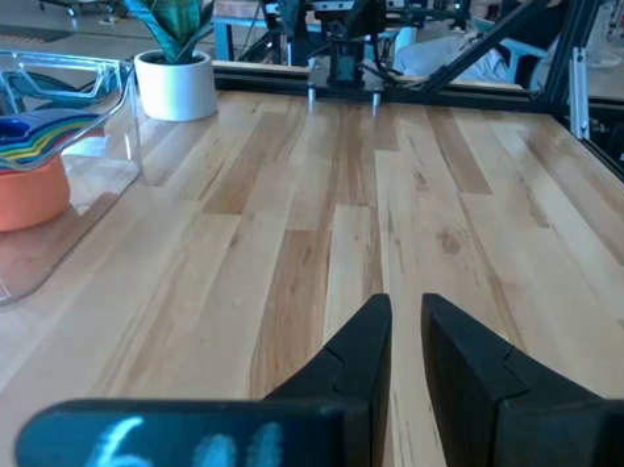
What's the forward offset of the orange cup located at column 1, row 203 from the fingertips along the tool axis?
It's 228 millimetres.
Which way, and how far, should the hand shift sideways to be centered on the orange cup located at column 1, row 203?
Best guess: 305 millimetres to the left.
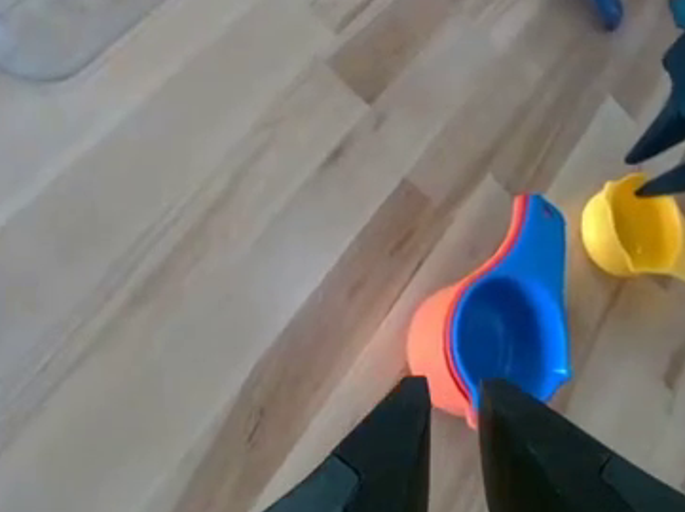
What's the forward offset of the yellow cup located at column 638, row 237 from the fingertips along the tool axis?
It's 347 millimetres.
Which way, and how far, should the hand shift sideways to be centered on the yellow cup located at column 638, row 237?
Best guess: 162 millimetres to the right.
